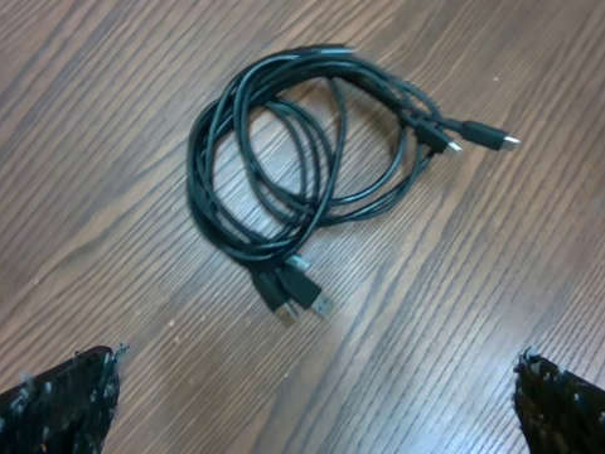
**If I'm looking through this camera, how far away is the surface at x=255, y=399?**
10.3 in

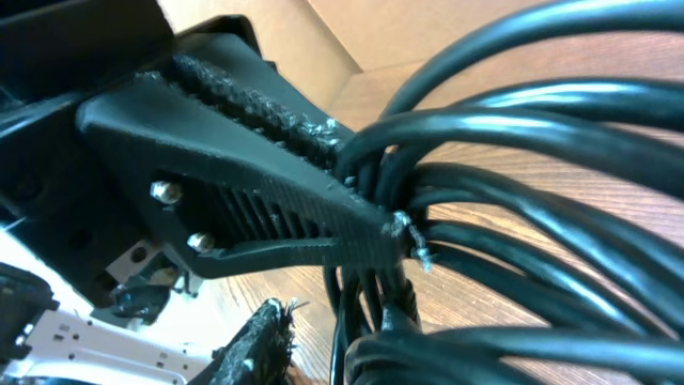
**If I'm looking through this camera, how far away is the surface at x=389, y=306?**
3.5 in

